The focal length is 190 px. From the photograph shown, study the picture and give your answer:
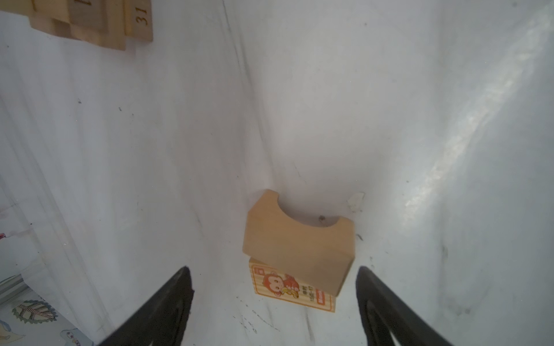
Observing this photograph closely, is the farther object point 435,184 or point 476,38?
point 435,184

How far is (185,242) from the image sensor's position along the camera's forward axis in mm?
186

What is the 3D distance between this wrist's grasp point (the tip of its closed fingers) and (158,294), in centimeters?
4.8

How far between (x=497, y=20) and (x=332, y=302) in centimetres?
15.3

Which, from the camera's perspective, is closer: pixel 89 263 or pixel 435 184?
pixel 435 184

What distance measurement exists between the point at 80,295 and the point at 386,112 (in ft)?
1.707

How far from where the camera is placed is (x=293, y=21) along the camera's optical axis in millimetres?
98

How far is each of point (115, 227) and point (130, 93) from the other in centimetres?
15.6

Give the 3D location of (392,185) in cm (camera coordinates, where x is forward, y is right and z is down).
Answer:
(10.6, 6.4, 0.9)

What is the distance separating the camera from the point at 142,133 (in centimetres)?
16.0

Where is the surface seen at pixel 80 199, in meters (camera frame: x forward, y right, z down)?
(0.231, -0.232, 0.036)

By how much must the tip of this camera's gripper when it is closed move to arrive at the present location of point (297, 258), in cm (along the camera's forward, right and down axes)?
(1.3, 1.4, -0.4)

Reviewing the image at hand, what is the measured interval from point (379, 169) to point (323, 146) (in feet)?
0.104

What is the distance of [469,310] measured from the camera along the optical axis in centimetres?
11.2

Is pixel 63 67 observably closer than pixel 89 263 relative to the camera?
Yes

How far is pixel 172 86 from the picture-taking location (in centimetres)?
13.5

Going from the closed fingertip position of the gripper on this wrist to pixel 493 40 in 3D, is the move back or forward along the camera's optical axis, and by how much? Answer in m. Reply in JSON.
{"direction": "back", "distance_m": 0.018}

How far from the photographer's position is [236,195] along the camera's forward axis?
14.6 cm

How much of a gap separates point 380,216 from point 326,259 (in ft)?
0.135

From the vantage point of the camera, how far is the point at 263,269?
0.140 metres

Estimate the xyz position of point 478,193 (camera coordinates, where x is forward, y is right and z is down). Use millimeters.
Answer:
(93, 98, 12)

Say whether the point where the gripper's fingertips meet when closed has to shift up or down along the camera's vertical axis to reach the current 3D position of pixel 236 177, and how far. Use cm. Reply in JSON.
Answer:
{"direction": "up", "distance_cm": 4.4}

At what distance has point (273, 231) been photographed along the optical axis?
0.107 metres

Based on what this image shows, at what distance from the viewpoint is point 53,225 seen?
0.931 ft

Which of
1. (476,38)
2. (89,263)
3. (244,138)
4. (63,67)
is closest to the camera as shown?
(476,38)

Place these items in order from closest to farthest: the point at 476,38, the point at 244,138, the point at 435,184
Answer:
the point at 476,38
the point at 435,184
the point at 244,138

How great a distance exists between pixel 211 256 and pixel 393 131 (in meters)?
0.171
